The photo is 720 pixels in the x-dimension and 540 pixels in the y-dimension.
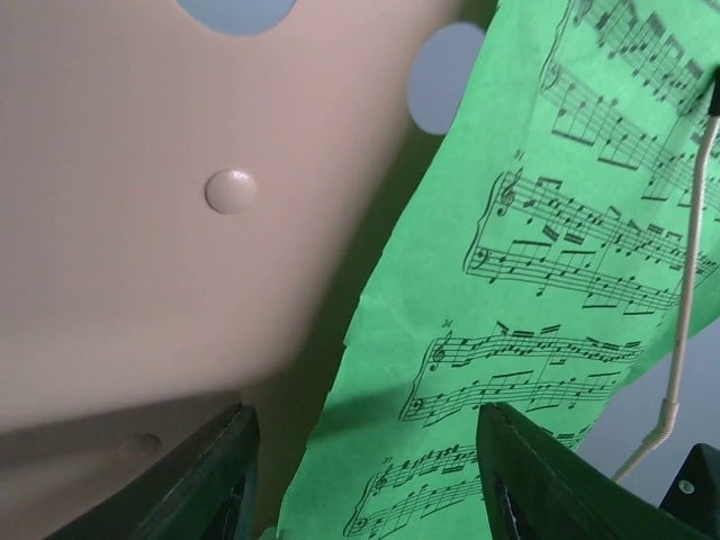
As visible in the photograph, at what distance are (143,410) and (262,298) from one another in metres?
0.03

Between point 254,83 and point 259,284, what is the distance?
0.123 feet

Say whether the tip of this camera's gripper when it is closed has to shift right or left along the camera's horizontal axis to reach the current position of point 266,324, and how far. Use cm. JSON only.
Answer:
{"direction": "left", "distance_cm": 2.1}

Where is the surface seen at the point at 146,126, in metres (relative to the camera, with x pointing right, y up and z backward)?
(-0.031, 0.021, -0.062)

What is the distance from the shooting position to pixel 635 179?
121 millimetres

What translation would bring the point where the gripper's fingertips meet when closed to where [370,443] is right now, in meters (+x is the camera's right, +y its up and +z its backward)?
(0.001, -0.008, -0.012)

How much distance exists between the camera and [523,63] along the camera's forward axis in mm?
82

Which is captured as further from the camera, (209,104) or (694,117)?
(694,117)

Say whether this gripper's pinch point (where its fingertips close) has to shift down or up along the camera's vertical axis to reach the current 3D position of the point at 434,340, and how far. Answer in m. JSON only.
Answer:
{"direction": "up", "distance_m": 0.018}

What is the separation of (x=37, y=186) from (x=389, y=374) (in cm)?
7.3

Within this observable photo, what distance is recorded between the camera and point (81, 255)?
0.223ft

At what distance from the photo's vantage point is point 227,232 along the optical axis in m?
0.08

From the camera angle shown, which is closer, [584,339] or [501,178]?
[501,178]

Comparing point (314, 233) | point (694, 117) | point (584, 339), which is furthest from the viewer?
point (584, 339)

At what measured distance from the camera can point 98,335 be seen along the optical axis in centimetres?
7.7

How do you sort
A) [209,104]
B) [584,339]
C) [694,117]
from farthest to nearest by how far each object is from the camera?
[584,339], [694,117], [209,104]

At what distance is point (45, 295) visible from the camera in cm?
6.9

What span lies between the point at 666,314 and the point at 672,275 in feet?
0.09

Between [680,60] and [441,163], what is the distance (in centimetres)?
7.7

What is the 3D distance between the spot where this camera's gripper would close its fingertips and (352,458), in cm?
1.6

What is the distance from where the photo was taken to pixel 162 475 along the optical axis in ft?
0.20

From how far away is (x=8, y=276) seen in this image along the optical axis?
0.06 metres

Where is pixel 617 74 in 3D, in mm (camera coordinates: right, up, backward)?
(59, 45, -100)

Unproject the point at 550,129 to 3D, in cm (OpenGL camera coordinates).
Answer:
(4.1, 3.1, -9.5)

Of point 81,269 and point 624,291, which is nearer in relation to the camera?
point 81,269

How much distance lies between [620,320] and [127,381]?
15.3 cm

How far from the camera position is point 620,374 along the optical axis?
6.65 inches
